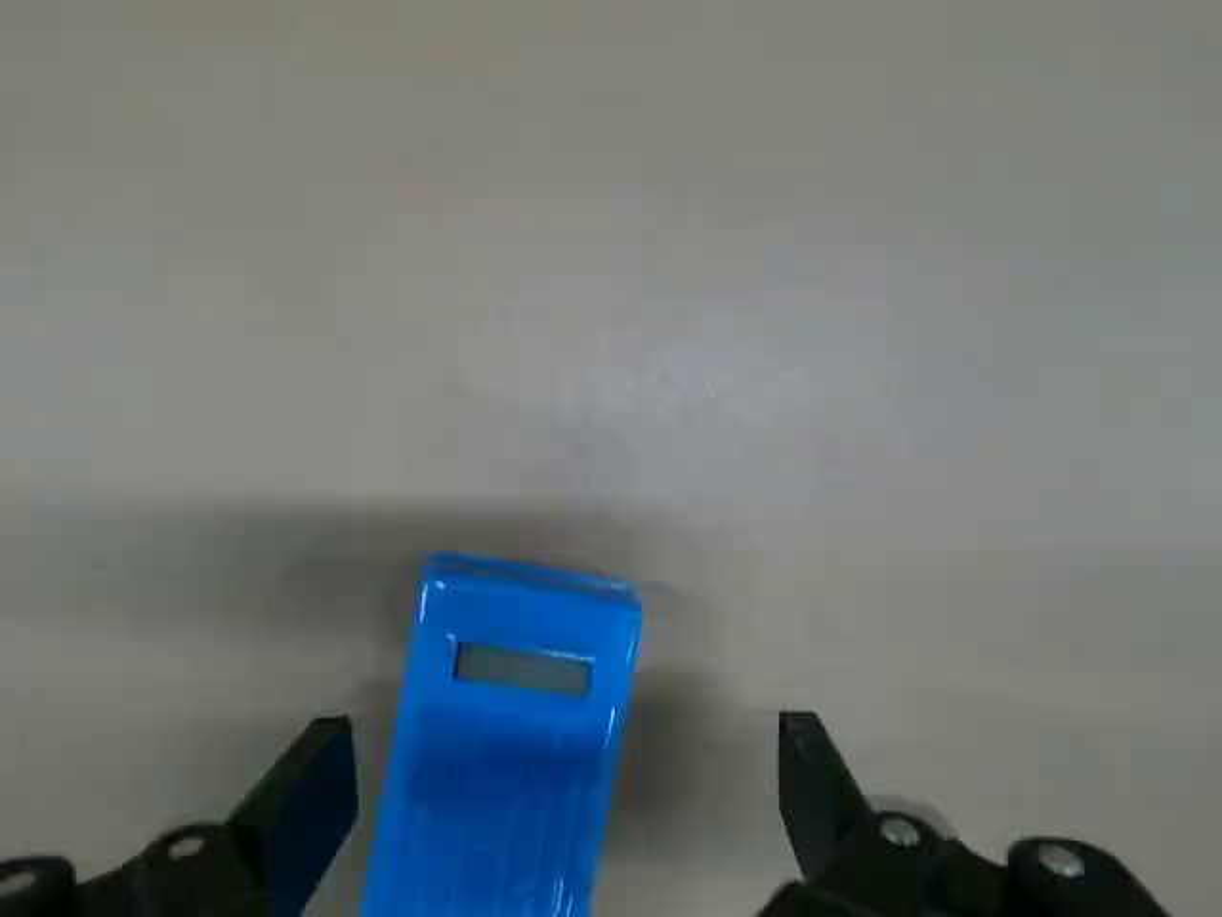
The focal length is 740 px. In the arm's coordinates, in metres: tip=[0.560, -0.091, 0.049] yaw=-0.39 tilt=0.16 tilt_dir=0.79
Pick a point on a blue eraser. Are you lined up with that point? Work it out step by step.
Blue eraser: at (503, 746)
Where the gripper would land: (572, 702)
Error right in the image ~ -0.016 m
Error up in the image ~ -0.010 m
Image right, in the arm's axes = (cos(yaw), sin(yaw)) = (cos(-0.39), sin(-0.39)) = (0.925, -0.380)
Image up, in the arm's axes = (-sin(yaw), cos(yaw)) = (0.380, 0.925)
Move = error right * image right + error up * image up = -0.016 * (0.925, -0.380) + (-0.010) * (0.380, 0.925) = (-0.019, -0.003) m
Target = tip + move = (0.560, -0.091) + (-0.019, -0.003) = (0.541, -0.094) m
Length of the move = sqrt((-0.019)**2 + (-0.003)**2) = 0.019 m
Lined up (within 0.02 m)? 0.019 < 0.02, so yes
